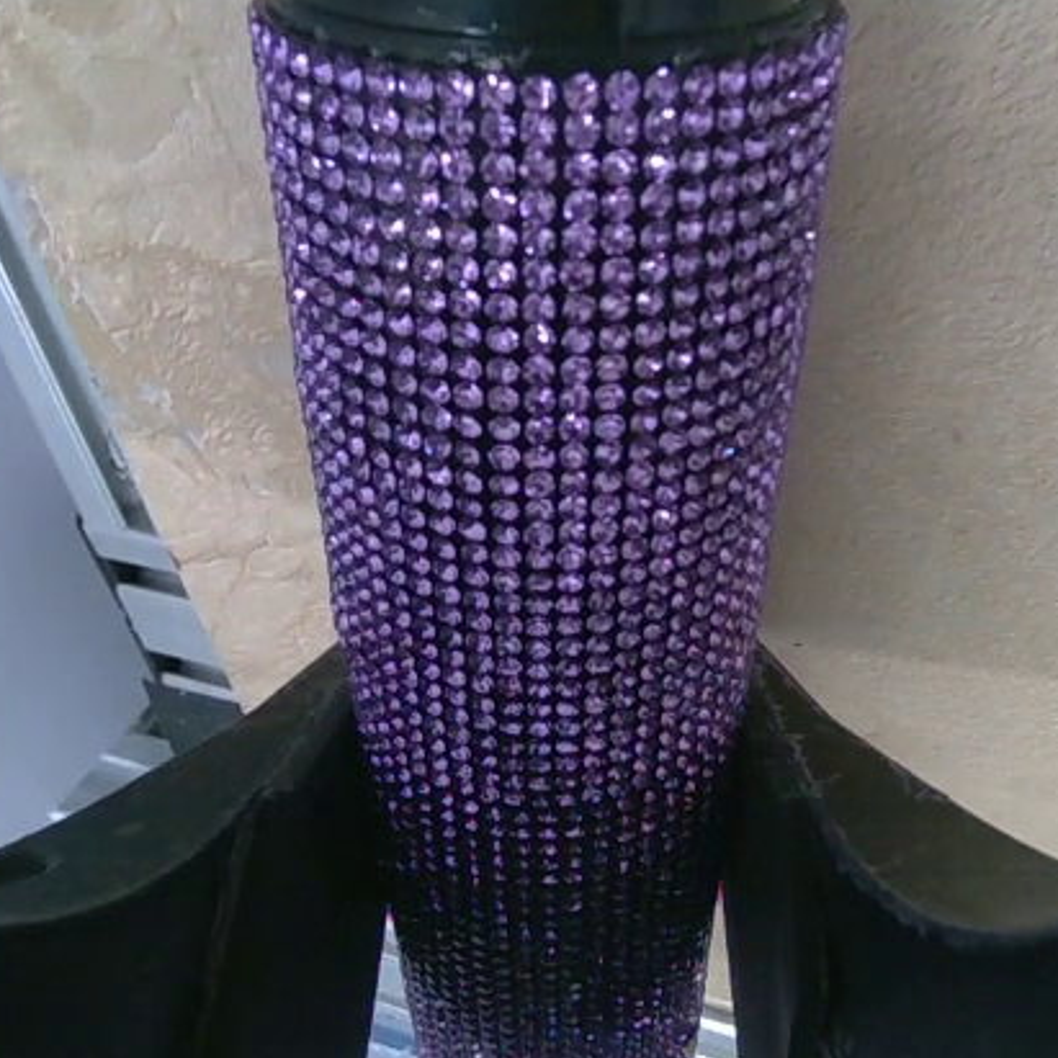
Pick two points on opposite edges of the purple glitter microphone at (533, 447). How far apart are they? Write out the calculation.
Real size ≈ 3.6 cm
Opposite edges: (312, 447), (783, 447)
Size in pixels = 783 − 312 = 471 px
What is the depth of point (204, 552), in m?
0.187
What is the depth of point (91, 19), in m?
0.127
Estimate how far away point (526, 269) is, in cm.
7.0
